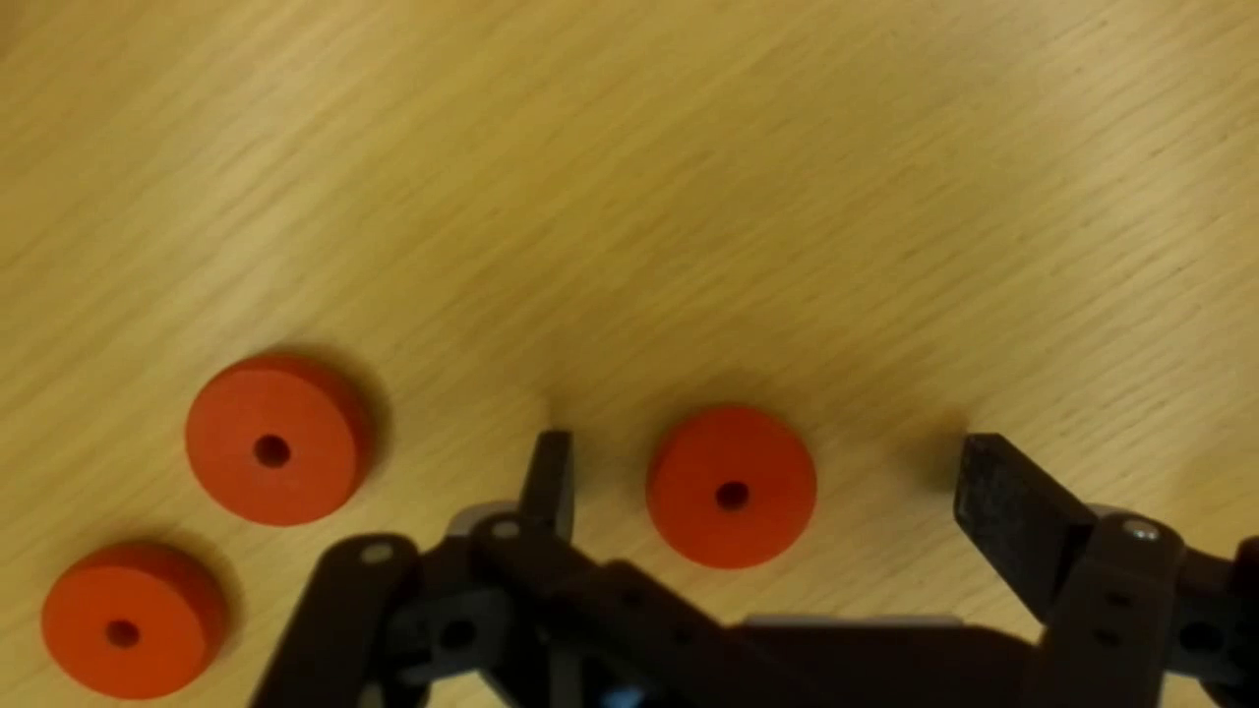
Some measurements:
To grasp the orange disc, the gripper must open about 36 mm.
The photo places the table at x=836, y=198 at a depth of 148 mm.
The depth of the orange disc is 152 mm.
